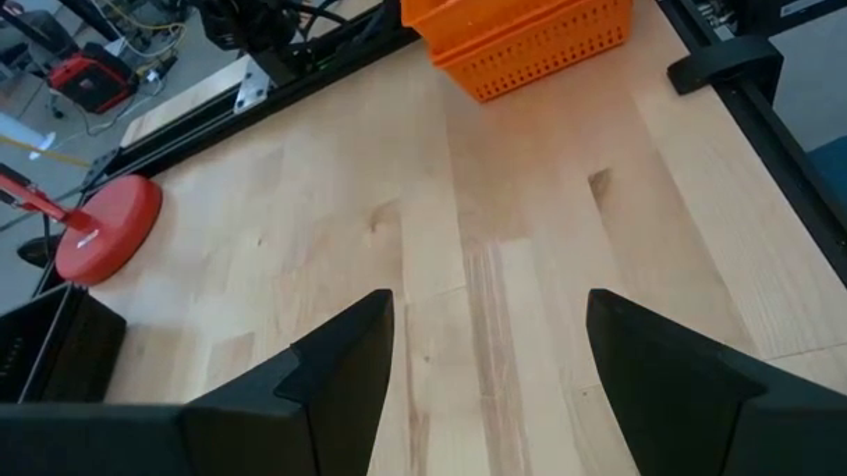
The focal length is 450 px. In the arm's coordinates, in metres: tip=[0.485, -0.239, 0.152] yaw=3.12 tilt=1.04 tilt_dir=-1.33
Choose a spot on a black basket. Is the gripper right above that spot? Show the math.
Black basket: pixel (60, 330)
Spot straight below the gripper: (595, 440)
Offset right in the image ≈ -0.422 m
Offset up in the image ≈ 0.113 m
Image right, in the arm's axes = (cos(yaw), sin(yaw)) = (cos(3.12), sin(3.12)) = (-1.000, 0.022)
Image up, in the arm's axes = (-sin(yaw), cos(yaw)) = (-0.022, -1.000)
Move = offset right × image right + offset up × image up = -0.422 × (-1.000, 0.022) + 0.113 × (-0.022, -1.000) = (0.420, -0.122) m
New position = tip + move = (0.485, -0.239) + (0.420, -0.122) = (0.905, -0.361) m
Distance to move = √(0.420² + (-0.122)²) = 0.437 m
Lined up (within 0.02 m)? 0.437 ≥ 0.02, so no
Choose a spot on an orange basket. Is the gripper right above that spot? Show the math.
Orange basket: pixel (453, 9)
Spot straight below the gripper: (595, 440)
Offset right in the image ≈ -0.028 m
Offset up in the image ≈ 0.252 m
Image right, in the arm's axes = (cos(yaw), sin(yaw)) = (cos(3.12), sin(3.12)) = (-1.000, 0.022)
Image up, in the arm's axes = (-sin(yaw), cos(yaw)) = (-0.022, -1.000)
Move = offset right × image right + offset up × image up = -0.028 × (-1.000, 0.022) + 0.252 × (-0.022, -1.000) = (0.022, -0.253) m
New position = tip + move = (0.485, -0.239) + (0.022, -0.253) = (0.507, -0.492) m
Distance to move = √(0.022² + (-0.253)²) = 0.254 m
Lined up (within 0.02 m)? 0.254 ≥ 0.02, so no
